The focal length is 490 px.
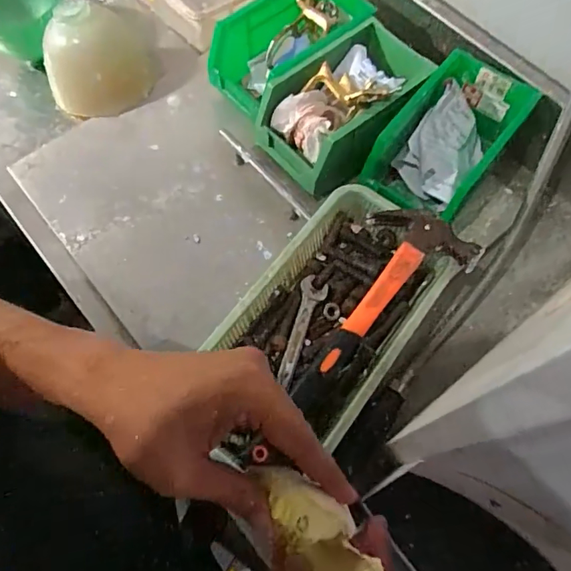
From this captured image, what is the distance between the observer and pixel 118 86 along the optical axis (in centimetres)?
55.7

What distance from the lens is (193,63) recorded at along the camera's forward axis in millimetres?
620

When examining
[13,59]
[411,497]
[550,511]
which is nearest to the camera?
[550,511]

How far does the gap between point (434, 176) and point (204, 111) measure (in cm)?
27.6

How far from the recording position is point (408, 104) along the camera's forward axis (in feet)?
1.56

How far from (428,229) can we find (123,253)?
1.013 ft

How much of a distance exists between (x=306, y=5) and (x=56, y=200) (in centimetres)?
34.7

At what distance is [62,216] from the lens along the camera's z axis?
0.53m

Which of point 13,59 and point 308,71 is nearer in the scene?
point 308,71

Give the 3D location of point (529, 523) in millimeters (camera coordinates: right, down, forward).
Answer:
(176, 171, 350)

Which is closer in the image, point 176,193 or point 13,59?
point 176,193

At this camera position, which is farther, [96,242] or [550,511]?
[96,242]

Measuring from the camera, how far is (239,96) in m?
0.56

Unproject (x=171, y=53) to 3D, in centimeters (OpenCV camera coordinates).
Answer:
(-15.2, -30.9, 65.0)

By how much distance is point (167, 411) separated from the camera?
0.25 m

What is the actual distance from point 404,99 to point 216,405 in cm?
36.3

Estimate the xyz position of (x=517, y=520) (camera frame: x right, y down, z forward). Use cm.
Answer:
(17.0, 17.2, 35.8)

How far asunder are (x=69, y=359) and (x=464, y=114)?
44.7cm

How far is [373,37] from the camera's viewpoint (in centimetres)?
50.9

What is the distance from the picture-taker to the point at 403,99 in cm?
47.3

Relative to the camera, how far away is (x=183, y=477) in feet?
0.81

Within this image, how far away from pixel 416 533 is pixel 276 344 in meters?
0.20

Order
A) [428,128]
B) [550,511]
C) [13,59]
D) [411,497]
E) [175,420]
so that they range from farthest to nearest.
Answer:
[13,59], [428,128], [411,497], [550,511], [175,420]
